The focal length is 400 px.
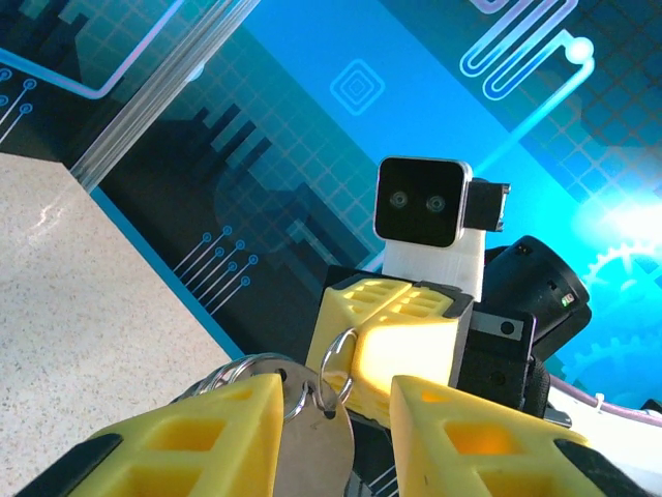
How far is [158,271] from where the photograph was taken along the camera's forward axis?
736mm

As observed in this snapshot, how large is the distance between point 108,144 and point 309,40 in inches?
16.40

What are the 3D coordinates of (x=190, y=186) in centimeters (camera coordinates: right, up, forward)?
(-26.3, 11.4, 75.5)

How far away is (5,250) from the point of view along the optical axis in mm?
485

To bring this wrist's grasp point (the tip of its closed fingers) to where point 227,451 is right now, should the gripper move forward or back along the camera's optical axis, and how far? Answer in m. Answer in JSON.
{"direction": "back", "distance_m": 0.033}

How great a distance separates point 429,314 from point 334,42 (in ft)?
2.192

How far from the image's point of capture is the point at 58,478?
5.4cm

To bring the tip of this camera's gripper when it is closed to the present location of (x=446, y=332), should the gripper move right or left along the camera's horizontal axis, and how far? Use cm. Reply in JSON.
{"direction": "right", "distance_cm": 3.6}

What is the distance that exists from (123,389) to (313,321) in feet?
1.111

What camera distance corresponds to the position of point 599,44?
617mm

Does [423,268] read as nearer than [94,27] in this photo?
Yes

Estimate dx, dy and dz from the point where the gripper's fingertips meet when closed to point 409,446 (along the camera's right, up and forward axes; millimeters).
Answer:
(13, -3, -18)

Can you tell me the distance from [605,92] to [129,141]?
2.691ft

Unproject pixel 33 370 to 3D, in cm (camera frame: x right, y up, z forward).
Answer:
(-30.0, -12.3, 40.2)

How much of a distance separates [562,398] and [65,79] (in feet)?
2.455

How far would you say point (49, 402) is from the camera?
39.0cm

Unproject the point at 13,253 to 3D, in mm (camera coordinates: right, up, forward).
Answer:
(-390, -7, 490)

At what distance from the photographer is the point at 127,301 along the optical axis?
58.9 centimetres

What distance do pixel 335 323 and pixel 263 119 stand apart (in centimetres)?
65.3

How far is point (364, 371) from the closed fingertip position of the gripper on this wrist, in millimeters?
25

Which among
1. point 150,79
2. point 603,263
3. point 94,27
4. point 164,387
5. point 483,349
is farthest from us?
point 150,79

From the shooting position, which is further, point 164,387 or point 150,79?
point 150,79

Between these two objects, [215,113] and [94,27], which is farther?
[215,113]

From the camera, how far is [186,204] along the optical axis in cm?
75.9

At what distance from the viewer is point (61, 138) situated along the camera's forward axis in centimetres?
67.9

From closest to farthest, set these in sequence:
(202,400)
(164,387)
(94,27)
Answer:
(202,400)
(164,387)
(94,27)

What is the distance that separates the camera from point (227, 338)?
750mm
